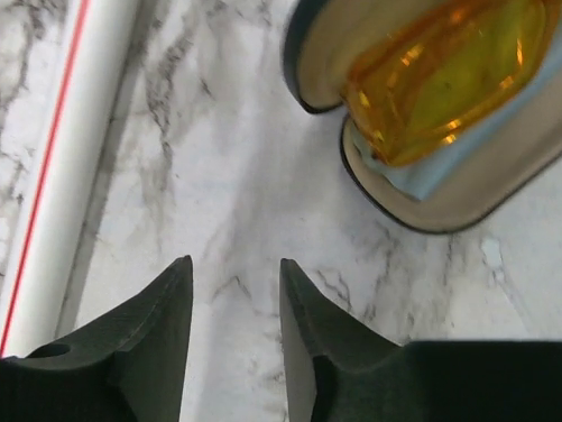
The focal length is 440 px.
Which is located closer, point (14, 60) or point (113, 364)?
point (113, 364)

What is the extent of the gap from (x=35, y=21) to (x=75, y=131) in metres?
0.07

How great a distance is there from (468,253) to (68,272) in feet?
0.56

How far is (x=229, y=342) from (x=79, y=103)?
0.12 meters

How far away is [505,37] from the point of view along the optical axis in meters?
0.14

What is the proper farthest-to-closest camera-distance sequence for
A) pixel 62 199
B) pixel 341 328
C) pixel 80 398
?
pixel 62 199 > pixel 341 328 > pixel 80 398

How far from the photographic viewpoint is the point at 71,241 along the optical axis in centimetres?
18.4

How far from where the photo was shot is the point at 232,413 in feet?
0.64

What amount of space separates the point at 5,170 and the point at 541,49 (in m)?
0.23

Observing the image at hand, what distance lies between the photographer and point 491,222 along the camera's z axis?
179mm

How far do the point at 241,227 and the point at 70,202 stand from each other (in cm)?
7.3

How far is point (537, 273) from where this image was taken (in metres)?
0.18

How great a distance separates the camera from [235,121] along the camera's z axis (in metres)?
0.19

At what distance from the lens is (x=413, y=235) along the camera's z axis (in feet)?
0.60

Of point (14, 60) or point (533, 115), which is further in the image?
point (14, 60)

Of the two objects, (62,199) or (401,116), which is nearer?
(401,116)

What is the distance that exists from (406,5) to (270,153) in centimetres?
8.0

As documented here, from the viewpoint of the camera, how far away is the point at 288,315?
11.6 centimetres

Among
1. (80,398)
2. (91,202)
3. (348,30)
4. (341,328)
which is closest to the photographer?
(80,398)

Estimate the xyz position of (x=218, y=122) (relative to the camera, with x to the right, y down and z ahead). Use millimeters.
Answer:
(-27, -38, 190)

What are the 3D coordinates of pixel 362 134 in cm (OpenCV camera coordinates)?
(2.6, -2.5, 14.5)

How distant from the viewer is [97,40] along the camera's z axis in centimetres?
16.8

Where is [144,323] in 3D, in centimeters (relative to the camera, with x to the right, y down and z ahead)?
(-2.8, 2.3, 8.9)
